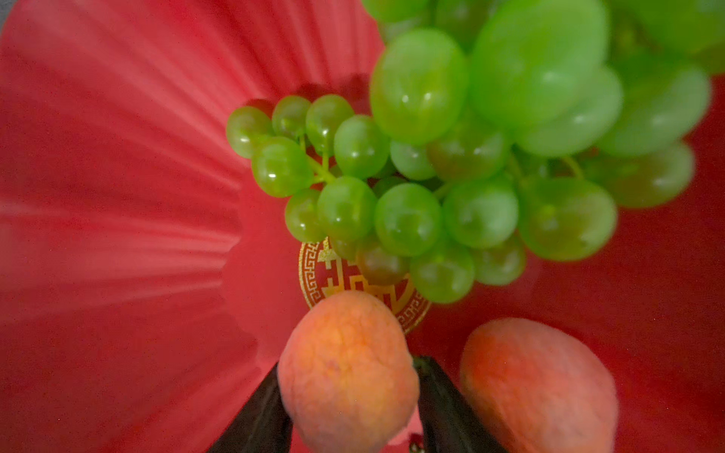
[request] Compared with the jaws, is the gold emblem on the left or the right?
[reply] Left.
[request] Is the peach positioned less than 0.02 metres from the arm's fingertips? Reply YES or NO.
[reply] NO.
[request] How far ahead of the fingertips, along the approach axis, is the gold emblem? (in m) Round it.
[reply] 0.03 metres.
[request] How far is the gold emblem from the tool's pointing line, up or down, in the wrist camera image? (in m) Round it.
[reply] Up: 0.02 metres.
